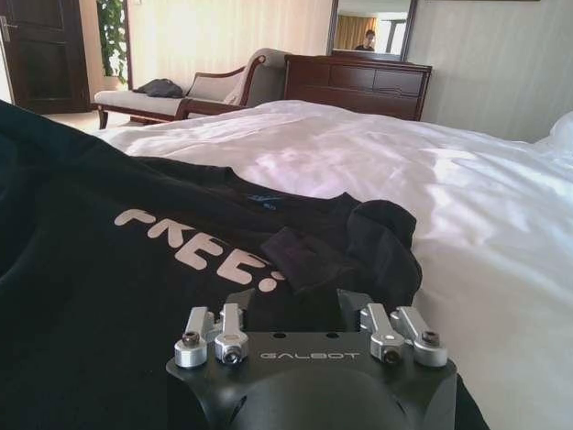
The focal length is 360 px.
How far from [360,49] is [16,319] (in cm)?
343.0

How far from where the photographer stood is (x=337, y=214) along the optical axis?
1.469 feet

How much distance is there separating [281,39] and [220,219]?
11.396ft

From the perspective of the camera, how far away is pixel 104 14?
451.6cm

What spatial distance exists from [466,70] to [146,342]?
11.184ft

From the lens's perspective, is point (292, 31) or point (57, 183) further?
point (292, 31)

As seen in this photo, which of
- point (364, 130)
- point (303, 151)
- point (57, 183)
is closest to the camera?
point (57, 183)

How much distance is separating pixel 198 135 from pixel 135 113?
3.015 m

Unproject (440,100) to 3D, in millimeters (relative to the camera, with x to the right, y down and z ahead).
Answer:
(1328, -988, 3111)

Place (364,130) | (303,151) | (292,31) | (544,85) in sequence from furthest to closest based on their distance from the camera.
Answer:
(292,31) → (544,85) → (364,130) → (303,151)

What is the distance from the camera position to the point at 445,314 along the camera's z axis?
0.280m

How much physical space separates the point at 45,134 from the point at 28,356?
30.3 cm

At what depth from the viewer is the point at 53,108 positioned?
166.32 inches

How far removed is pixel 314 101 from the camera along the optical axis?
303.0cm

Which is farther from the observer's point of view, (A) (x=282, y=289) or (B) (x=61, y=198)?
(B) (x=61, y=198)

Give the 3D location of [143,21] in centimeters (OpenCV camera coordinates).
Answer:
(-156.3, -211.9, 389.3)

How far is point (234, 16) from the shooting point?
3521mm

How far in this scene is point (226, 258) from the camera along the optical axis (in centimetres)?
30.1

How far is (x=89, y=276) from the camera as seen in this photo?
0.861 feet

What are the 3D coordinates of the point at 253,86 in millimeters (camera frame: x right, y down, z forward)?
(-271, -1056, 2957)

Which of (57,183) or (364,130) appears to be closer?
(57,183)

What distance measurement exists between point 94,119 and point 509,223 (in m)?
4.567

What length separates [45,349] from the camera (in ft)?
0.674
